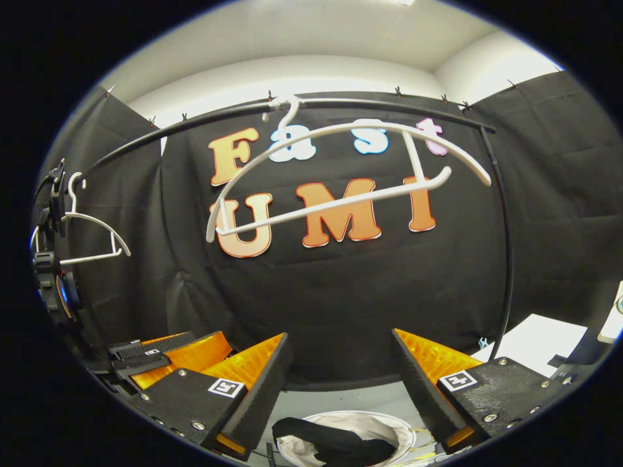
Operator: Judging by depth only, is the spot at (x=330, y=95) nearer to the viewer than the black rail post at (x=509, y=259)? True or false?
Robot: false
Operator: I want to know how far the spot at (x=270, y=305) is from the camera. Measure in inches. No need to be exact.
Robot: The distance from the camera to the spot at (x=270, y=305) is 40in.
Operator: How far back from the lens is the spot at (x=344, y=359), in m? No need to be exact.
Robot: The estimated depth of the spot at (x=344, y=359) from the camera is 1.02m.
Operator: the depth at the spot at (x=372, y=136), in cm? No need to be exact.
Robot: From the viewpoint of this photo, the spot at (x=372, y=136) is 96cm away.
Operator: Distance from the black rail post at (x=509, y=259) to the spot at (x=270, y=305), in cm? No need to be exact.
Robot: Measured point to point, the spot at (x=270, y=305) and the black rail post at (x=509, y=259) are 104cm apart.
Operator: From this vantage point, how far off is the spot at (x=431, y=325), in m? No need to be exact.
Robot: Along the camera's viewing axis, the spot at (x=431, y=325) is 1.01m out.
